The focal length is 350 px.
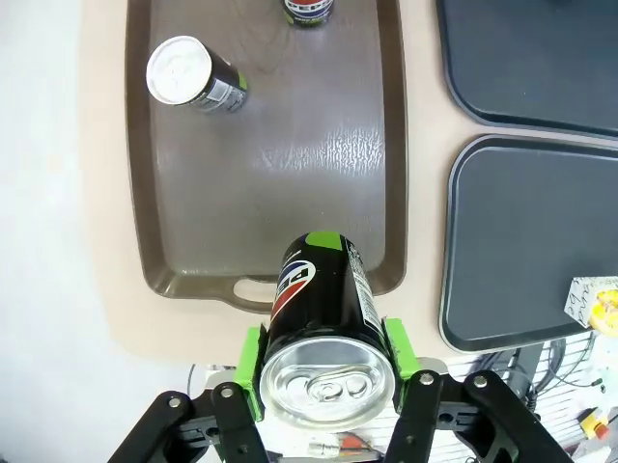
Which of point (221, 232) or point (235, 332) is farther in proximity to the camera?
point (235, 332)

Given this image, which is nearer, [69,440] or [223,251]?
[223,251]

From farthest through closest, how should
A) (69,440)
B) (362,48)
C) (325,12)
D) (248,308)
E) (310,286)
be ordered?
(69,440), (248,308), (362,48), (325,12), (310,286)

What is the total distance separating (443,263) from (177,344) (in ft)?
1.12

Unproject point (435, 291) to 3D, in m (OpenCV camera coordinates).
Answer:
(0.147, 0.065, 0.383)

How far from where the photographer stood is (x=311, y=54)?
1.049 feet

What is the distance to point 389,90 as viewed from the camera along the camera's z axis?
12.71 inches

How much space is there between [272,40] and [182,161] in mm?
158

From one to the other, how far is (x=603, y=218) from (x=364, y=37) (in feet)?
1.27

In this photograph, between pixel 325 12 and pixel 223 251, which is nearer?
pixel 325 12

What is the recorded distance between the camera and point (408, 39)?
1.026 ft

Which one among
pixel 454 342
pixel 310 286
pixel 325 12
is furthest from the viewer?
pixel 454 342

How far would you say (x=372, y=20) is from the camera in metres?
0.31

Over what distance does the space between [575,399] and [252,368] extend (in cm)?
92.3

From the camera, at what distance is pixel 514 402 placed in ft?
0.27

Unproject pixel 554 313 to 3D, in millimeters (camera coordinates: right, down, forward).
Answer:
(339, 107, 390)

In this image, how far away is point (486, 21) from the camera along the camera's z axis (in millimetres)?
300

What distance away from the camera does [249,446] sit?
79 millimetres

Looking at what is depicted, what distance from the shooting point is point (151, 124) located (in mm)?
342

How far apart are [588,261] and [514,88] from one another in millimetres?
257

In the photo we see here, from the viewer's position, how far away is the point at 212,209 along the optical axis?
365mm

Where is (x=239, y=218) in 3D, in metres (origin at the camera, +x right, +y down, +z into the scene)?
(-0.073, -0.019, 0.367)

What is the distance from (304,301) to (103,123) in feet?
1.16
